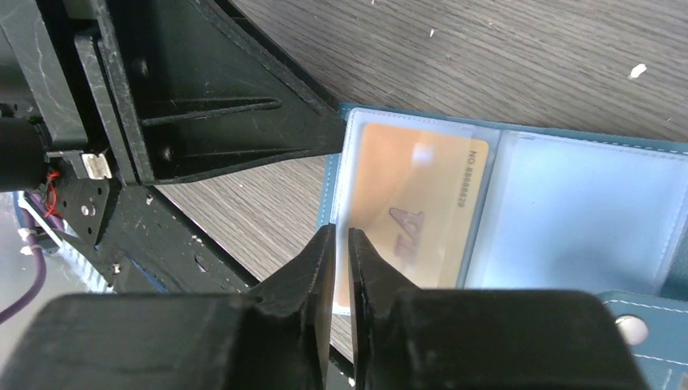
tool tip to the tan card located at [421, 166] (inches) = 1.9
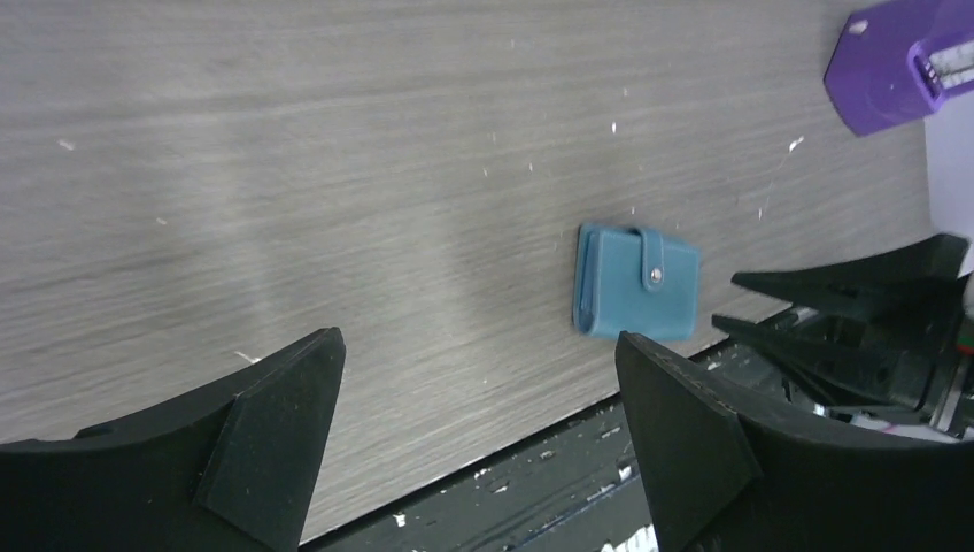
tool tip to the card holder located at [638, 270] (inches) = 9.0
